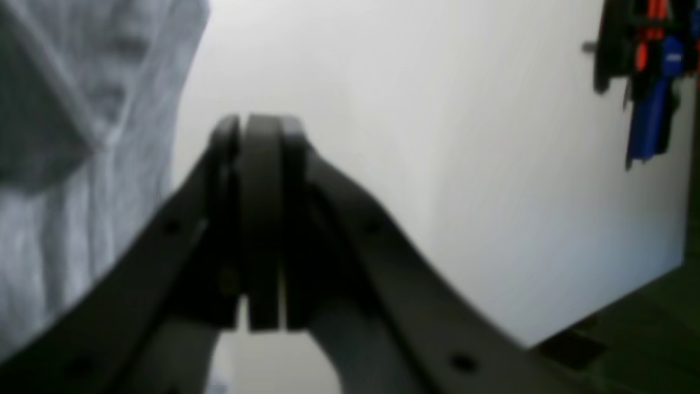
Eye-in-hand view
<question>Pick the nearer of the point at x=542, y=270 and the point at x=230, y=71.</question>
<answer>the point at x=230, y=71</answer>
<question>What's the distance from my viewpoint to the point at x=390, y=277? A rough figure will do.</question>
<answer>approximately 3 inches</answer>
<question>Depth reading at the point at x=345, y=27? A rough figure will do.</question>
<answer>approximately 9 inches</answer>
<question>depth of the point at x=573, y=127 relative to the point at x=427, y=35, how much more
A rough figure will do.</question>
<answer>approximately 7 inches</answer>
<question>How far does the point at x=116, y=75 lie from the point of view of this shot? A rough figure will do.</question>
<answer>approximately 5 inches</answer>
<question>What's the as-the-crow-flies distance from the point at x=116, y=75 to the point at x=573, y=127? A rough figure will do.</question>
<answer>approximately 16 inches</answer>
